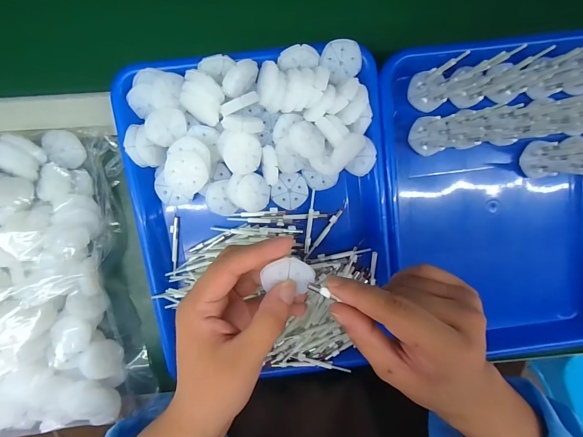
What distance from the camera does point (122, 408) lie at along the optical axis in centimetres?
35.9

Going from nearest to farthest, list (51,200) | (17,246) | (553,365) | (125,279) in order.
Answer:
1. (17,246)
2. (51,200)
3. (125,279)
4. (553,365)

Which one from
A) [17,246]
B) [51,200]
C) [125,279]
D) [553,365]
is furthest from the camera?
[553,365]

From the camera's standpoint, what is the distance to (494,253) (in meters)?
0.357

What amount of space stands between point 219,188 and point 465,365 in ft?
0.812

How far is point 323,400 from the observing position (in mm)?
305

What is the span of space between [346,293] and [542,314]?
312mm

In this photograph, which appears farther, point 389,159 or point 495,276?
point 495,276

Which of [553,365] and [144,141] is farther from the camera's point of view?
[553,365]

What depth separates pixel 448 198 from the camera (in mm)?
343

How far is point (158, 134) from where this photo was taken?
287 millimetres

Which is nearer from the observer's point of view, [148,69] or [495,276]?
[148,69]

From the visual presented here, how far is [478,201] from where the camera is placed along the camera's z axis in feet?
1.126

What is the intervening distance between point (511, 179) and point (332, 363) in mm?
280

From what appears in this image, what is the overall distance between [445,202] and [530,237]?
115 millimetres

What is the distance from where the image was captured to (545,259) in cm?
36.4

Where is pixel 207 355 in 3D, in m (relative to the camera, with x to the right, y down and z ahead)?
(-0.058, 0.094, 0.212)

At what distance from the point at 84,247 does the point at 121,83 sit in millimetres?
163

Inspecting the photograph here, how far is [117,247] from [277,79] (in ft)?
0.804

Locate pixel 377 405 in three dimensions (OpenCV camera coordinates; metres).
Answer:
(0.080, 0.175, 0.291)

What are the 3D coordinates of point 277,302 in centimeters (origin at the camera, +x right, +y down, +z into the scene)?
(-1.0, 5.8, 21.2)

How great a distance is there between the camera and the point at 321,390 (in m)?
0.318

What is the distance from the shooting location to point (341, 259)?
1.110 feet
